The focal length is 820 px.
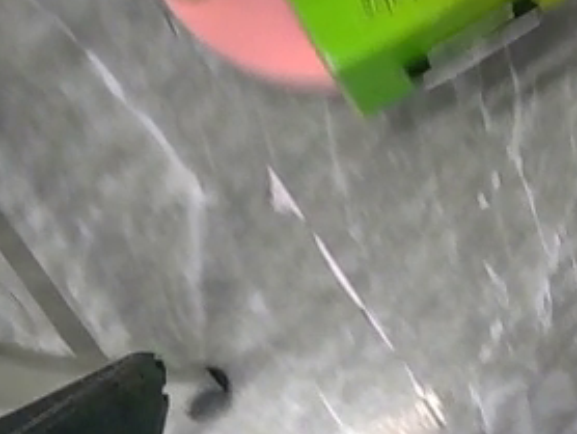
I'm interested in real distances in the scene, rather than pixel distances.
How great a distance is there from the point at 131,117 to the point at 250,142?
6.1 cm

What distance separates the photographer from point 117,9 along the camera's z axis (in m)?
0.42

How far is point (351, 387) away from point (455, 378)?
0.04 m

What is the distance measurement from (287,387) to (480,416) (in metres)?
0.08

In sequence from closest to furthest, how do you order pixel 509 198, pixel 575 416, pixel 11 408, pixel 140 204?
pixel 11 408 → pixel 575 416 → pixel 509 198 → pixel 140 204

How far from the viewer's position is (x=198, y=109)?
39.5 cm

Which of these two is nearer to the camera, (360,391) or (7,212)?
(360,391)

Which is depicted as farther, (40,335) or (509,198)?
(40,335)

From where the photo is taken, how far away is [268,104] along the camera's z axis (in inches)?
15.12

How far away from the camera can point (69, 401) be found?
0.12 m

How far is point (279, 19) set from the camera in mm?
358

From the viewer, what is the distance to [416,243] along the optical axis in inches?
13.68

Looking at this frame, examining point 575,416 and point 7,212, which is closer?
point 575,416

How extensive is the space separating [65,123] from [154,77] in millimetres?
49

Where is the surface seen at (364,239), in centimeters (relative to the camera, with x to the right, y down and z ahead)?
(3.4, 1.0, 35.5)

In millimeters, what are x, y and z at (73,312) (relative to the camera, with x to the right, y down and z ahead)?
(-87, 40, 355)

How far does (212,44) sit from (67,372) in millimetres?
169

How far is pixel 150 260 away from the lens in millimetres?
385

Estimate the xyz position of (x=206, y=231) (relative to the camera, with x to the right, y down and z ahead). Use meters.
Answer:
(-0.036, 0.007, 0.379)

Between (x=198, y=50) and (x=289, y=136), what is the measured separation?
0.06 meters

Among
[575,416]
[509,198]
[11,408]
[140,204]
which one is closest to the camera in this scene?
[11,408]

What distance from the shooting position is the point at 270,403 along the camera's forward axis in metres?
0.35

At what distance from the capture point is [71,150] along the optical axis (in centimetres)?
41.1
